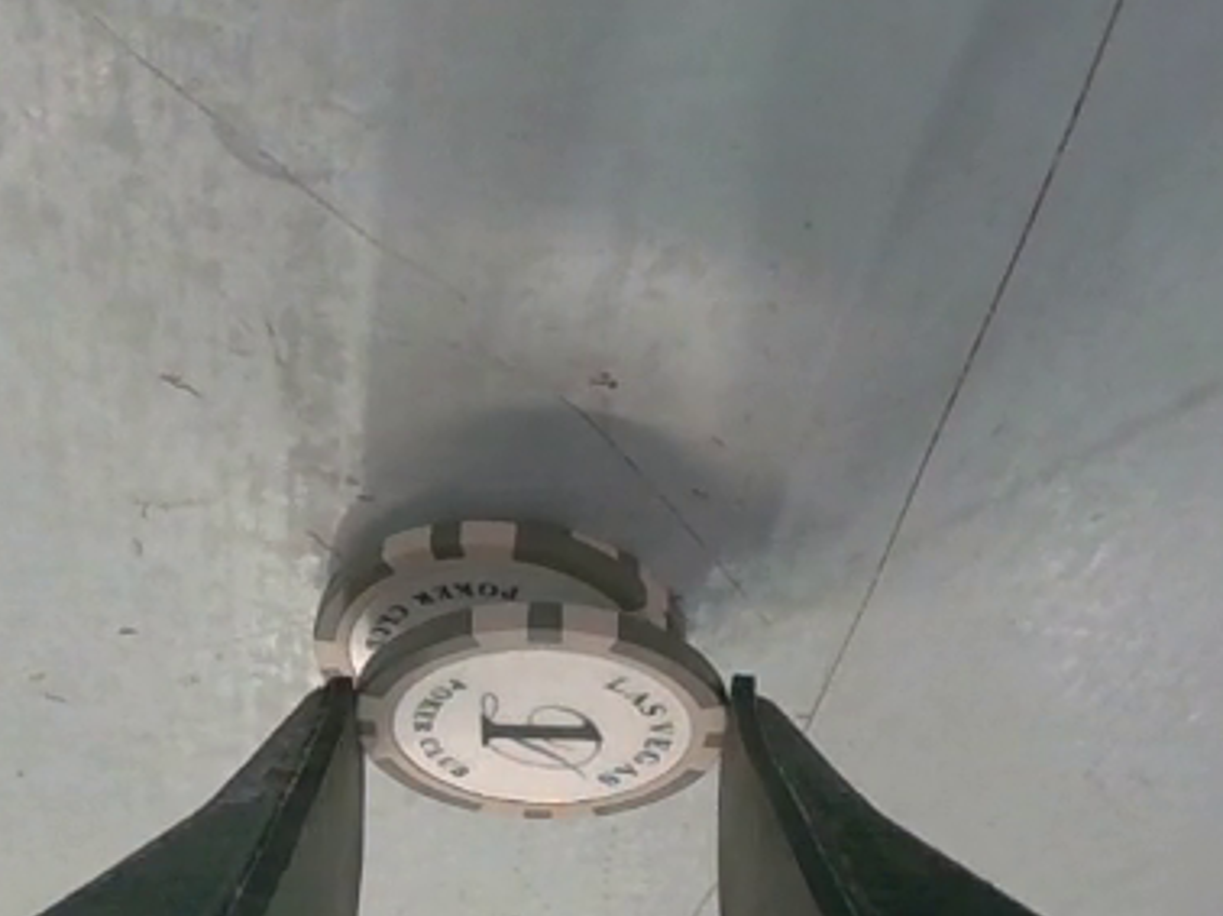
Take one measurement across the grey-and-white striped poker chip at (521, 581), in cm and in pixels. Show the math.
True size ≈ 3.5 cm
Opposite edges: (319, 610), (642, 564)
Apparent size = √((642 - 319)² + (610 - 564)²) = 326 px
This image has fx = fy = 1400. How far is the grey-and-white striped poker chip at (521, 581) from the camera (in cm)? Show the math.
Distance from the camera = focal length × true size / apparent size = 1400 × 3.5 / 326 = 15.0 cm
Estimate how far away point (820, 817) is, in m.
0.105
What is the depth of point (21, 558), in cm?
15.8
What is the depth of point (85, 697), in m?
0.178
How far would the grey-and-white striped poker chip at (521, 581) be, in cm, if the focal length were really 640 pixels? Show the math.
Distance from the camera = focal length × true size / apparent size = 640 × 3.5 / 326 = 6.9 cm
